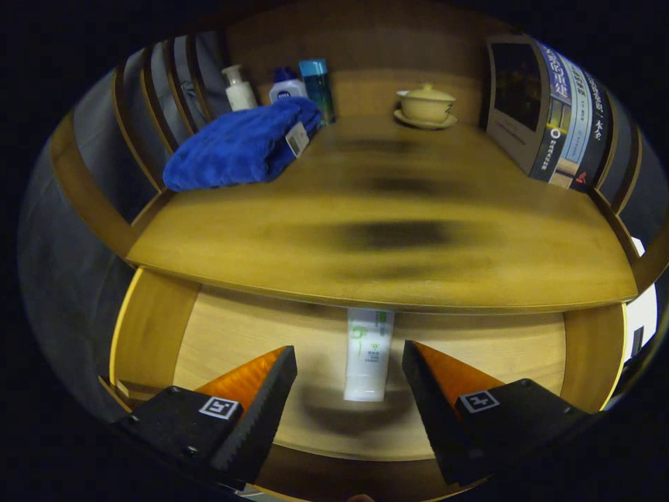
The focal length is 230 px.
range to the open drawer at (244, 335) (centimeters) ... 22.5
closest between the spot at pixel (228, 402) and the countertop at (383, 229) ... spot at pixel (228, 402)
foreground pick, the spot at pixel (244, 267) vs the spot at pixel (487, 133) ... spot at pixel (244, 267)
